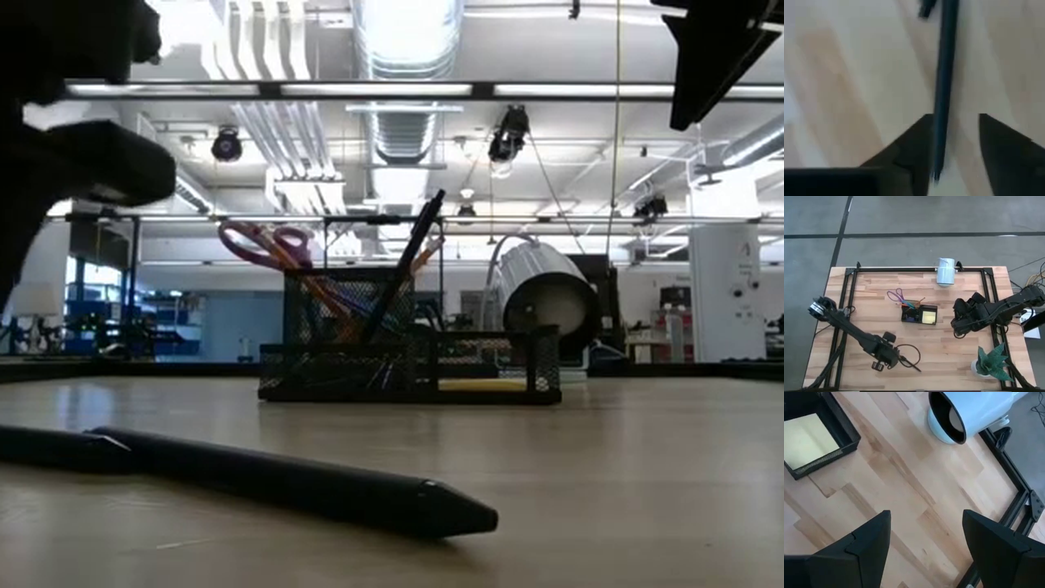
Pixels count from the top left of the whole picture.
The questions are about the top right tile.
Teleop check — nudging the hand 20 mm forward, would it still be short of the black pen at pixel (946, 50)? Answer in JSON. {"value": true}
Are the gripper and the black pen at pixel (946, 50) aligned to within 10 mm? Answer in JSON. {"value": false}
